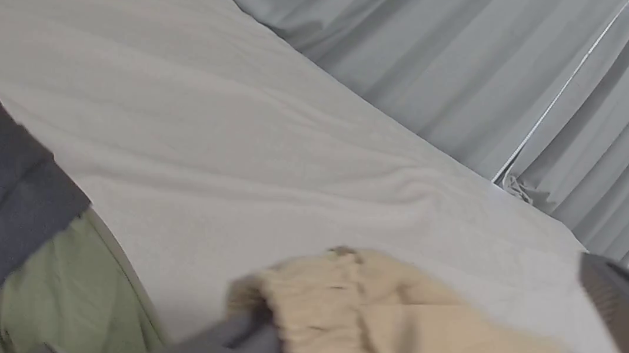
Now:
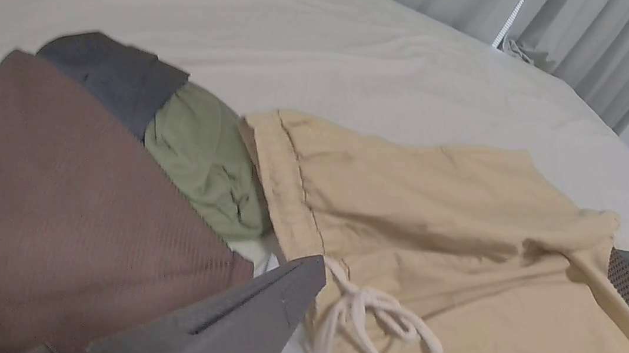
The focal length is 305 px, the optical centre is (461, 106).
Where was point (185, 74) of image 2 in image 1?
[83, 201]
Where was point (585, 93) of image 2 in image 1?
[584, 235]
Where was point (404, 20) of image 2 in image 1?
[405, 146]
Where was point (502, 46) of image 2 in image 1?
[502, 182]
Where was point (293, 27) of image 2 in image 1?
[274, 142]
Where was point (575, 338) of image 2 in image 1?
out of view
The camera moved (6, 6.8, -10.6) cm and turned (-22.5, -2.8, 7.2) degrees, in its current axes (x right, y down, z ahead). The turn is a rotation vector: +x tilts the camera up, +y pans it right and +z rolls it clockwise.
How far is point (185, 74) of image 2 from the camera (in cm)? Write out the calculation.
Same point in image 1: (83, 201)
Lens distortion: too large to triangulate
Estimated depth ~ 22.9 cm
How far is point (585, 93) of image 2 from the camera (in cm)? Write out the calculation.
Same point in image 1: (584, 235)
Lens distortion: too large to triangulate
Estimated depth ~ 181.1 cm
